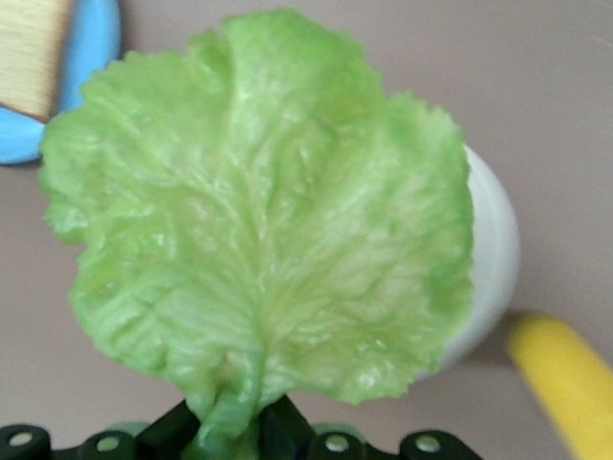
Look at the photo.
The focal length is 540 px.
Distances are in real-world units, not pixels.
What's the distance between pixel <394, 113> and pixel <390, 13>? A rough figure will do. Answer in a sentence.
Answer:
Measured in 3D, the distance from pixel <394, 113> to pixel <390, 13> is 27 centimetres.
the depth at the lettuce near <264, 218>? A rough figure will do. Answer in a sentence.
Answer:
The camera sees the lettuce near <264, 218> at a depth of 13 centimetres.
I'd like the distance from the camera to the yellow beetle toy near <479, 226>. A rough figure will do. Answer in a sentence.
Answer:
I can't find the yellow beetle toy in this picture.
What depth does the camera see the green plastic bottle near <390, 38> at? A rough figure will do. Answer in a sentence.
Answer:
I can't see the green plastic bottle here.
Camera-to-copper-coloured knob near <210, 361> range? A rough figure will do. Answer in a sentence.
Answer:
I don't see a copper-coloured knob.
